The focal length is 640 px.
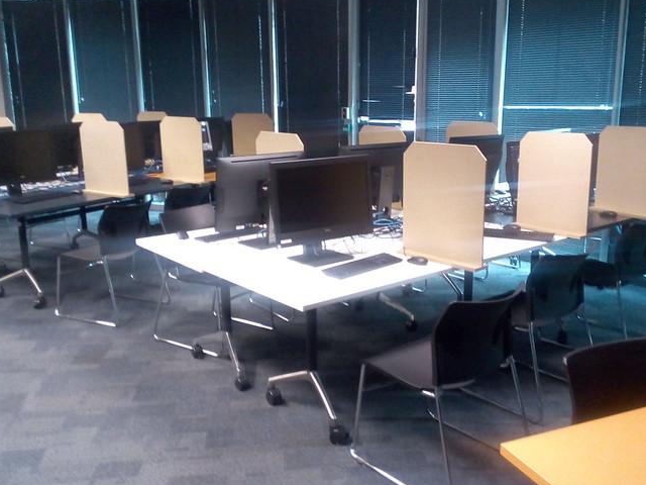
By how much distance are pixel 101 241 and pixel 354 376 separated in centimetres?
190

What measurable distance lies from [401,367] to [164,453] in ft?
3.57

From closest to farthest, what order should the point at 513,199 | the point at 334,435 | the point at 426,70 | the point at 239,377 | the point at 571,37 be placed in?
the point at 334,435, the point at 239,377, the point at 513,199, the point at 571,37, the point at 426,70

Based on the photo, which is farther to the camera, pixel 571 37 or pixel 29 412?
pixel 571 37

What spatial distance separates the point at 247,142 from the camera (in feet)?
20.9

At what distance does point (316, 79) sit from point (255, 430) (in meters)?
5.25

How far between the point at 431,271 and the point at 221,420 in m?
1.19

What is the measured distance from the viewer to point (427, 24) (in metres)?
6.31

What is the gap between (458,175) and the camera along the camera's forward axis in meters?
2.82

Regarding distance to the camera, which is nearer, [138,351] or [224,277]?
[224,277]

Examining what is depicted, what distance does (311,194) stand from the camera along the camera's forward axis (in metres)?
3.00

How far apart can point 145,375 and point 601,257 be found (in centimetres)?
376

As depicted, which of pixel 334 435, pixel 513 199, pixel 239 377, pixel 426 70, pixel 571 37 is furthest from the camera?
pixel 426 70

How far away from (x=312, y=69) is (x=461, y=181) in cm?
493

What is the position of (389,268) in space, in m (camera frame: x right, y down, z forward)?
(0.30, 0.12, 2.88)

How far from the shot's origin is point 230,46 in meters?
7.90

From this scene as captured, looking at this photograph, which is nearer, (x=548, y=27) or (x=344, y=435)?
(x=344, y=435)

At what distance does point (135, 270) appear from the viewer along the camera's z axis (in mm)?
5469

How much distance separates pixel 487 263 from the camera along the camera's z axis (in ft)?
9.77

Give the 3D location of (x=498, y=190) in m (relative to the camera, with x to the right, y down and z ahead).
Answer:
(1.34, -0.40, 4.84)

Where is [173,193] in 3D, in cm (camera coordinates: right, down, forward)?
(-108, -35, 461)

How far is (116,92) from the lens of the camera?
8606 mm

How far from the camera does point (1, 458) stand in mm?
2696
